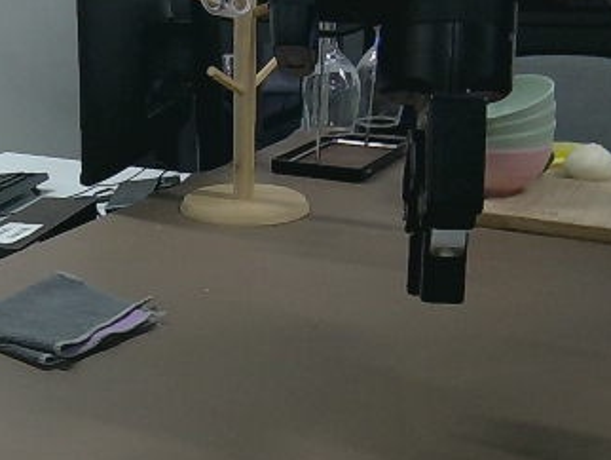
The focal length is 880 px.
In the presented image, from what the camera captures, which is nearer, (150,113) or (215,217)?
(215,217)

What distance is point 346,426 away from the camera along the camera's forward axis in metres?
0.552

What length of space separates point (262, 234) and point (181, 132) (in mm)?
394

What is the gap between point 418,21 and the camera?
1.667ft

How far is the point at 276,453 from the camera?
51.9 centimetres

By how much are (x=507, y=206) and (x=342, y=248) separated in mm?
211

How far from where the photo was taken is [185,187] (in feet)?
3.723

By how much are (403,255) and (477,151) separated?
0.413 m

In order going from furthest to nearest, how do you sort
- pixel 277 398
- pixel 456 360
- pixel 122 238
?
pixel 122 238
pixel 456 360
pixel 277 398

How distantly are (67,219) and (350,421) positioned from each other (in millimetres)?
650

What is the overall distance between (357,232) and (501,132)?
0.193 meters

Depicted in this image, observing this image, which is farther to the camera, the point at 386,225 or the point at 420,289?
the point at 386,225

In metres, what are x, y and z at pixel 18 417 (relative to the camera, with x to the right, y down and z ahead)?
(-0.184, 0.120, 0.546)

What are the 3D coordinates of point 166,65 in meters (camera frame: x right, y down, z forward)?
(-0.191, -0.224, 1.209)

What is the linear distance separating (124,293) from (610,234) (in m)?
0.497

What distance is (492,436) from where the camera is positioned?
1.800 feet

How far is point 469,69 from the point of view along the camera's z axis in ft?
1.663

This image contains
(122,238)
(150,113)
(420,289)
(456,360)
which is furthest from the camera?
(150,113)

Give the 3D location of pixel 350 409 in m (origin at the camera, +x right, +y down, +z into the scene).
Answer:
(0.029, 0.117, 0.575)

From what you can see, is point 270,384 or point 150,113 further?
point 150,113

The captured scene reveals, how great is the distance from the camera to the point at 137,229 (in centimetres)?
95.9

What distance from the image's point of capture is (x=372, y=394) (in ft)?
1.958

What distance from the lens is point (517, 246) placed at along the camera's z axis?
3.020 feet
